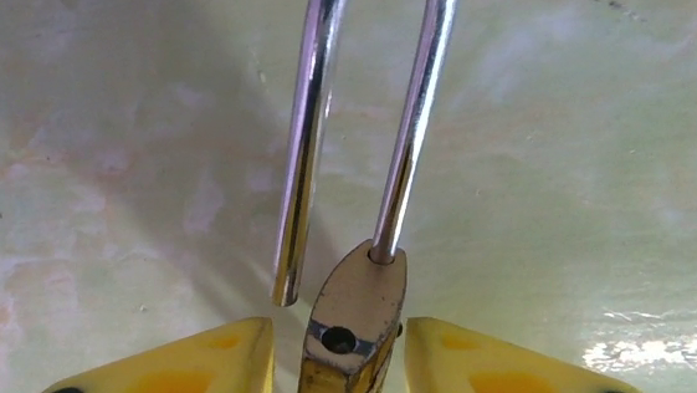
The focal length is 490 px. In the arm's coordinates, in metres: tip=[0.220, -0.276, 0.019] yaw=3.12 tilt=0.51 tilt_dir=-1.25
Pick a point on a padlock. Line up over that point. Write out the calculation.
Padlock: pixel (353, 353)
Going straight down, the gripper lands at: (338, 311)
Offset right in the image ≈ 0.008 m
Offset up in the image ≈ 0.003 m
Image right, in the arm's axes = (cos(yaw), sin(yaw)) = (cos(3.12), sin(3.12)) = (-1.000, 0.022)
Image up, in the arm's axes = (-sin(yaw), cos(yaw)) = (-0.022, -1.000)
Move = offset right × image right + offset up × image up = 0.008 × (-1.000, 0.022) + 0.003 × (-0.022, -1.000) = (-0.008, -0.003) m
Goal = tip + move = (0.220, -0.276) + (-0.008, -0.003) = (0.212, -0.279) m
Distance to move = √((-0.008)² + (-0.003)²) = 0.009 m
Lined up before the move (within 0.02 m)? 0.009 < 0.02, so yes
